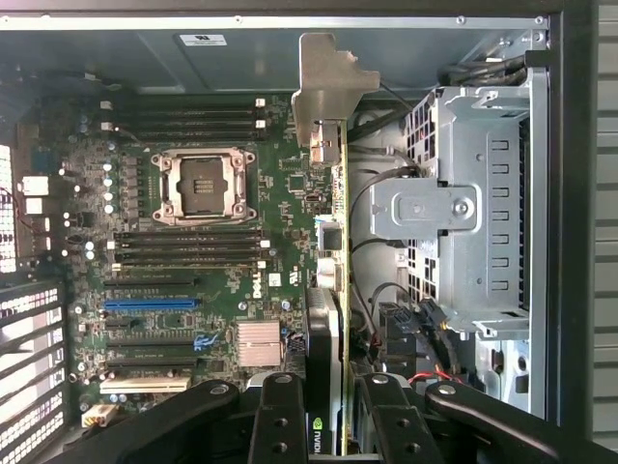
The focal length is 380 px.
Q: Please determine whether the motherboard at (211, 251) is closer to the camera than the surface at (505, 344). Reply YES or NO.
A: NO
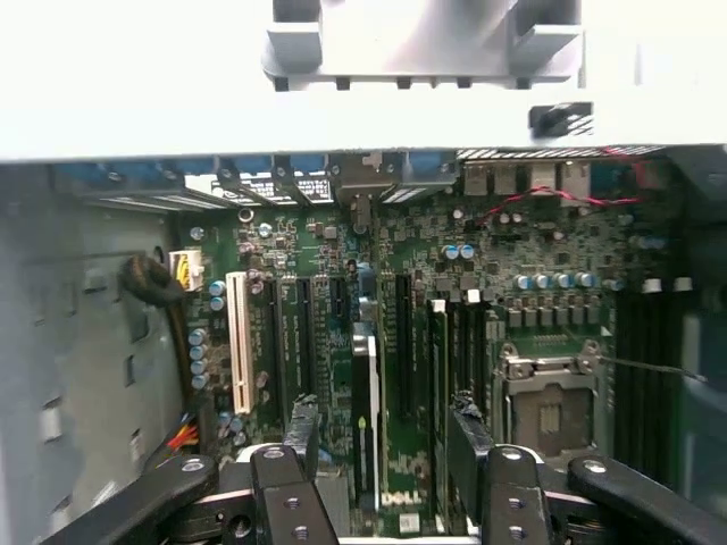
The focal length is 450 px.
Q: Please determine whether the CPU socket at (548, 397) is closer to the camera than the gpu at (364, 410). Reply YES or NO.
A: NO
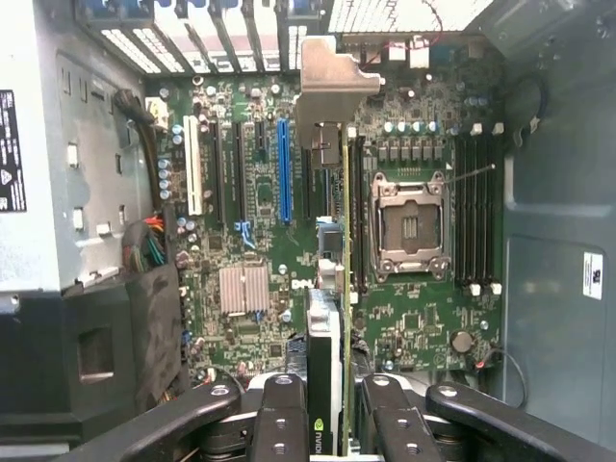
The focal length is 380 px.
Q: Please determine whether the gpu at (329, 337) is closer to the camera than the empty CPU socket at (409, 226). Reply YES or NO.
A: YES
